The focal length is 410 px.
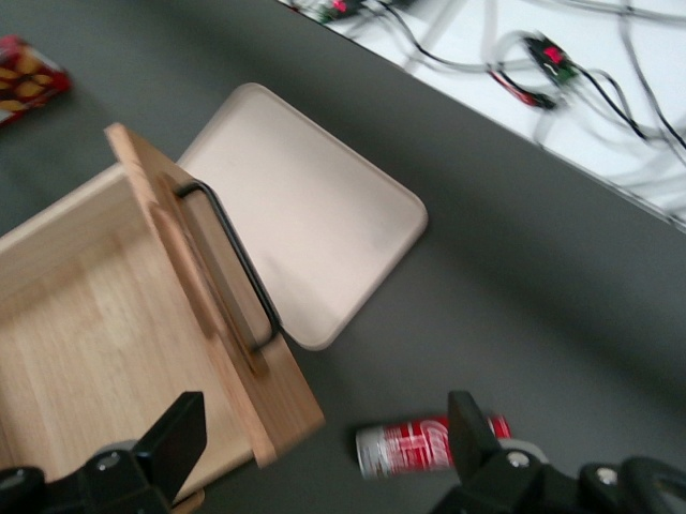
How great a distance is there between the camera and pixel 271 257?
2.041 feet

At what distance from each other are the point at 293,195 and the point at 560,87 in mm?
413

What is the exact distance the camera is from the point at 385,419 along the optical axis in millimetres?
558

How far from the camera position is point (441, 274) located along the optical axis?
0.57 meters

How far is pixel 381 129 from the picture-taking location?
618 mm

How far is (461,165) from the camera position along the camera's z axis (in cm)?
58.8

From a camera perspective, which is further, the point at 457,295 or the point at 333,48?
the point at 333,48

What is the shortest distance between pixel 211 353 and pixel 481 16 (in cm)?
63.4

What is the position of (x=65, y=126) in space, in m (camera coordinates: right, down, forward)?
(-0.502, -0.233, 0.727)

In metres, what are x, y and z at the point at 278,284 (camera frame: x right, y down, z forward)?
(-0.103, 0.040, 0.614)

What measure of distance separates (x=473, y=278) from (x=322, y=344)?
22.9 centimetres

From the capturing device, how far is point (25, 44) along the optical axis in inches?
26.84

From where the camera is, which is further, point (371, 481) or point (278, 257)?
point (278, 257)

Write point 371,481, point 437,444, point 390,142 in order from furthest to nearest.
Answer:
1. point 390,142
2. point 371,481
3. point 437,444

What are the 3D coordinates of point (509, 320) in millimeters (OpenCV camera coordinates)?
(214, 84, 544)

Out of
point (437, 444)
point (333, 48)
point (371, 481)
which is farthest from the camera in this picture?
point (333, 48)

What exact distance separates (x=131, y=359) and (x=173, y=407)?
28.7 centimetres

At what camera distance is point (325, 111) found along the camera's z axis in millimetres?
639

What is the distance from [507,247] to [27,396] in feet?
1.86

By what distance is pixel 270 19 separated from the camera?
68.3 cm

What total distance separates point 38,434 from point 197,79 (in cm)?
56.0

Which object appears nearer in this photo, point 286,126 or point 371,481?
point 371,481

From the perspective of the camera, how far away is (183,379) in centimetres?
35.5
